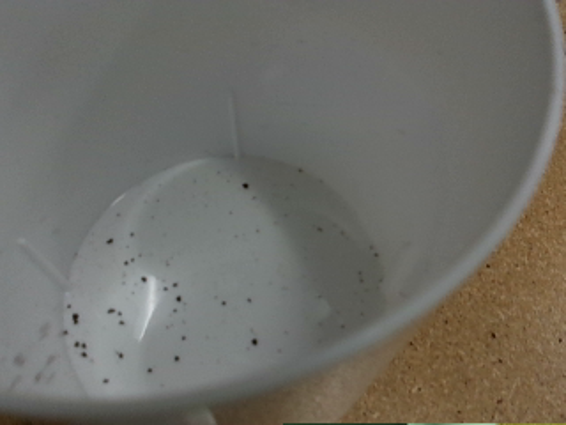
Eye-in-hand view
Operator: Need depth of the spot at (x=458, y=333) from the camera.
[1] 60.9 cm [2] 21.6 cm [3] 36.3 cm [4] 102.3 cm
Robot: [2] 21.6 cm
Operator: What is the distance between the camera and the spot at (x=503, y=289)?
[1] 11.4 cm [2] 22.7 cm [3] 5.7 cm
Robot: [2] 22.7 cm
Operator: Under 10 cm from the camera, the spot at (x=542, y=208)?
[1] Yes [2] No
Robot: [2] No
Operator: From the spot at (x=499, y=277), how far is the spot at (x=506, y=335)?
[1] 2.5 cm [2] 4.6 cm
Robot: [1] 2.5 cm
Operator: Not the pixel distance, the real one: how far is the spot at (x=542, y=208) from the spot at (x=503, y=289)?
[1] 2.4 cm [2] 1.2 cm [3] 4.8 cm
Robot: [3] 4.8 cm
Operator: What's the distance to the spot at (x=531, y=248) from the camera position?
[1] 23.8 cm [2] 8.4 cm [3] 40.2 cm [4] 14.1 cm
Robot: [1] 23.8 cm
